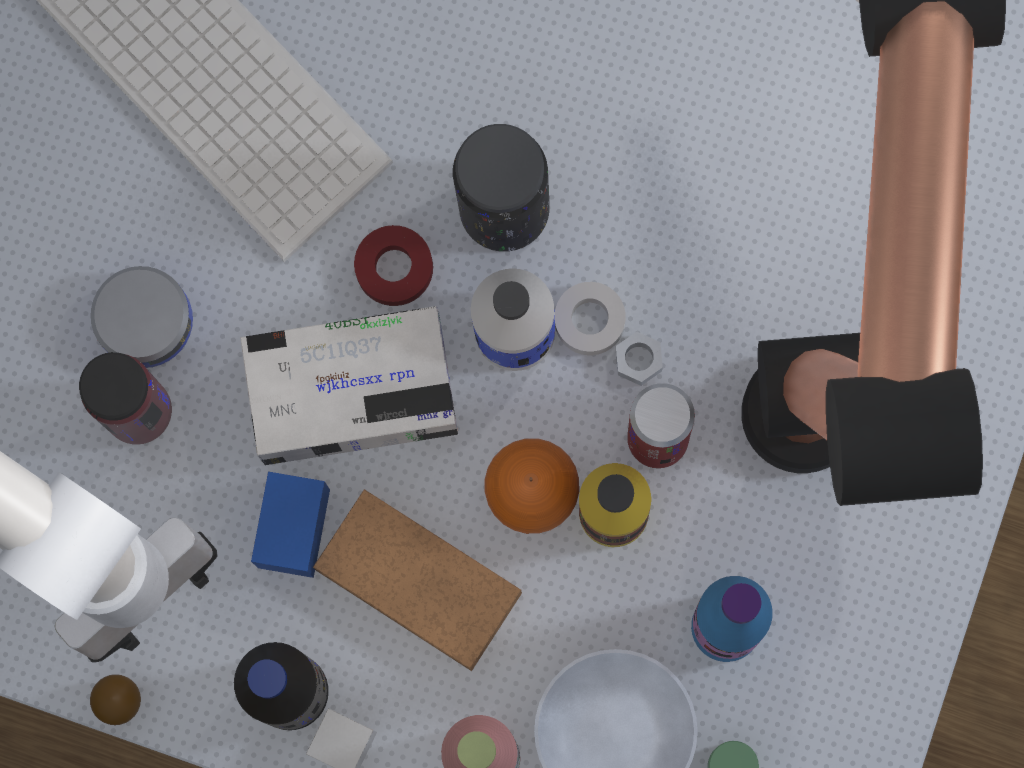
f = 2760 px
Let me know the depth of the spot at pixel 929,520.
2.37 meters
How far away does the can at 660,425 sit from the point where this was shot?
2.25 meters
Need the camera-distance difference: the spot at pixel 169,761 minus the box at 348,385.
0.77 meters
